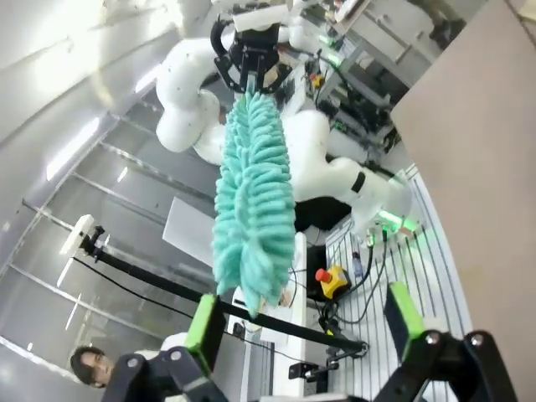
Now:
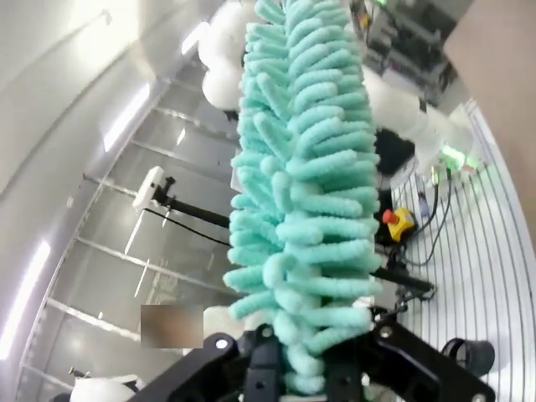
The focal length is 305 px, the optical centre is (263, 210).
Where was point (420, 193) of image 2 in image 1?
[355, 252]
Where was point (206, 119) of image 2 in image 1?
[149, 160]
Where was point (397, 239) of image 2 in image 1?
[329, 296]
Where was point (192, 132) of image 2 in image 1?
[133, 172]
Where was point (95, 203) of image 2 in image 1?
[31, 231]
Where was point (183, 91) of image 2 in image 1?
[131, 129]
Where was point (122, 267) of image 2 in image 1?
[53, 300]
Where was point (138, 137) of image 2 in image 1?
[80, 170]
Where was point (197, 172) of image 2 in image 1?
[135, 213]
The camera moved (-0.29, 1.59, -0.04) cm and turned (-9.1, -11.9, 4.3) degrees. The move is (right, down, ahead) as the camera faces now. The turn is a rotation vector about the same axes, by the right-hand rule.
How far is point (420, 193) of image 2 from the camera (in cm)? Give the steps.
Same point in image 1: (355, 252)
Lens distortion: too large to triangulate
Depth ≈ 84.5 cm
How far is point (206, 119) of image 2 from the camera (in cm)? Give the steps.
Same point in image 1: (149, 160)
Lens distortion: too large to triangulate
Depth ≈ 339.5 cm
